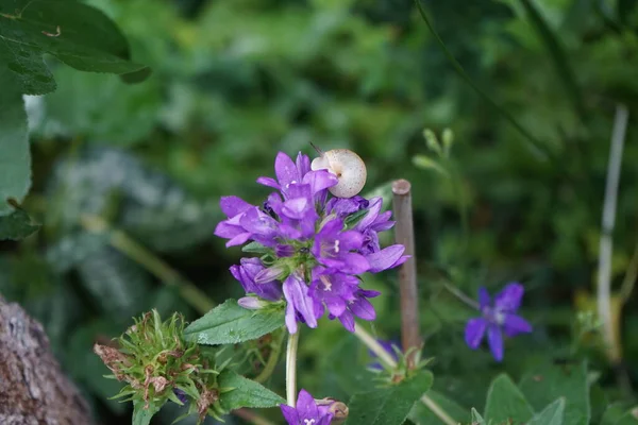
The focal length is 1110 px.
Input: If you measured straight from the serrated green leaf located at [233, 324] to the thin branch located at [609, 232] with a ruler, what would you get (cm)?
Output: As the crow flies, the serrated green leaf located at [233, 324] to the thin branch located at [609, 232] is 24.0 cm.
Input: Give your best guess for how wide the white snail shell is. Give it in cm.
Output: For the white snail shell, the width is 1.5 cm.
Input: The white snail shell vs the thin branch located at [609, 232], which is nearer the lens?
Output: Of the two, the white snail shell and the thin branch located at [609, 232], the one nearest the camera is the white snail shell.
